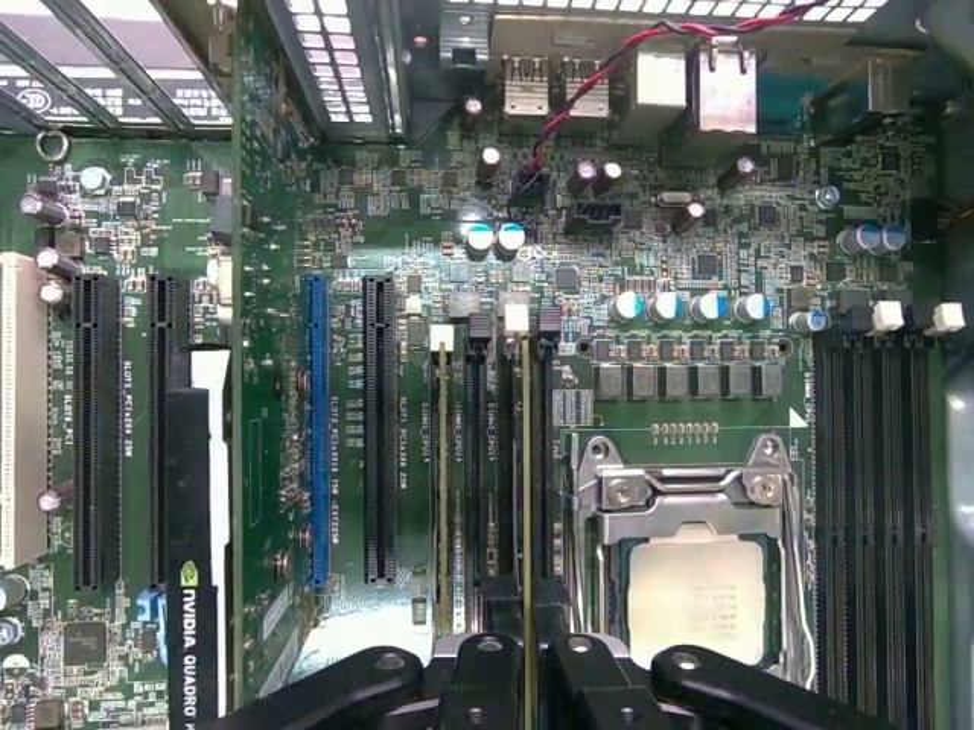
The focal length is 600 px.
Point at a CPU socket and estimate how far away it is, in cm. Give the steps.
Pixel: (694, 571)
Edges: (572, 561), (801, 559)
Apparent size = √((801 − 572)² + (561 − 559)²) = 229 px
True size ≈ 7.4 cm
Distance = focal length × true size ÷ apparent size = 600 × 7.4 ÷ 229 = 19.4 cm
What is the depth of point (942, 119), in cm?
19.9
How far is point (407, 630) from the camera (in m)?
0.18
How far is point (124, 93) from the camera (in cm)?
15.7
